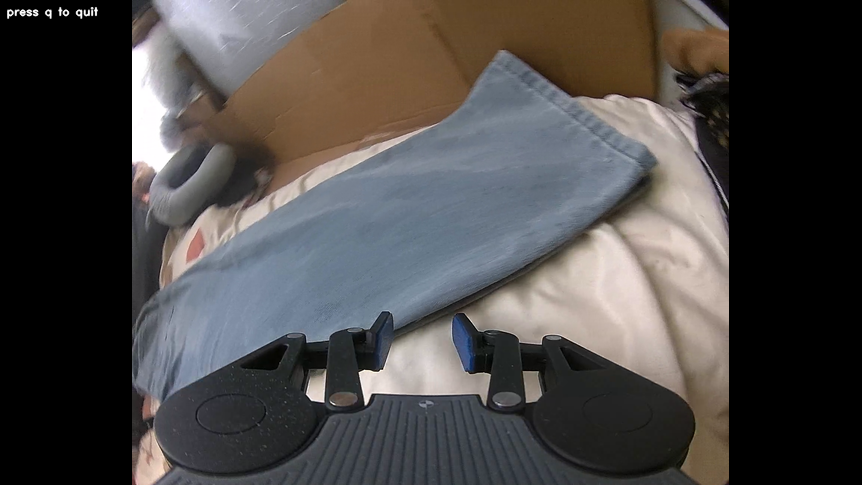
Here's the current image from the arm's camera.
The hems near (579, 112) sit 17.3cm from the camera.
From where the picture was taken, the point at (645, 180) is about 14.6cm away.
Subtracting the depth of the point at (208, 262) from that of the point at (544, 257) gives -18.2cm.
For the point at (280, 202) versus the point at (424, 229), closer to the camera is the point at (424, 229).
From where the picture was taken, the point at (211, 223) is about 40.2cm away.
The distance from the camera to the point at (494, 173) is 20.4cm.
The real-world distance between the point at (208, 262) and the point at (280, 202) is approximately 16.2cm.
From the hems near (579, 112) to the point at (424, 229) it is 15.6cm.
